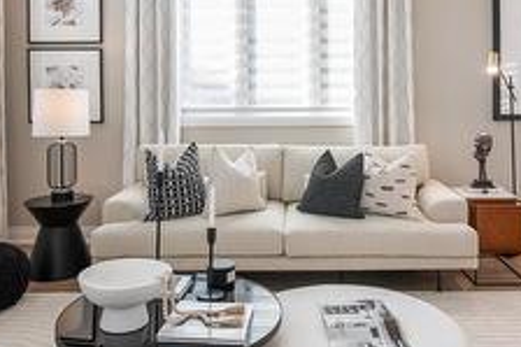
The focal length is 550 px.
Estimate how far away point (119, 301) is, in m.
1.813
